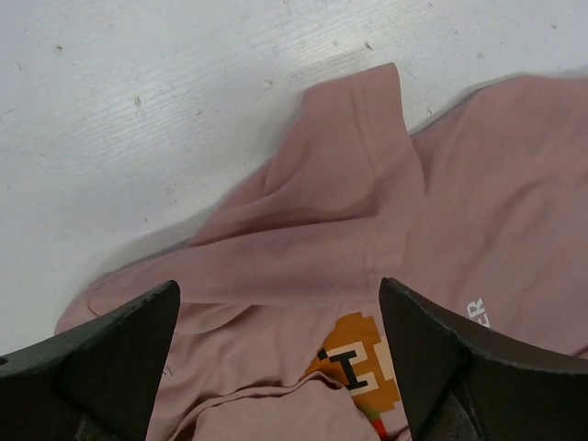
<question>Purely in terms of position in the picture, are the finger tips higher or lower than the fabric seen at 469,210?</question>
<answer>Lower.</answer>
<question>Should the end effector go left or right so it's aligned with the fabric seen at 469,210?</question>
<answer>Right.</answer>
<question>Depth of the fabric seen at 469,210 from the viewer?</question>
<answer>9.2 inches.</answer>
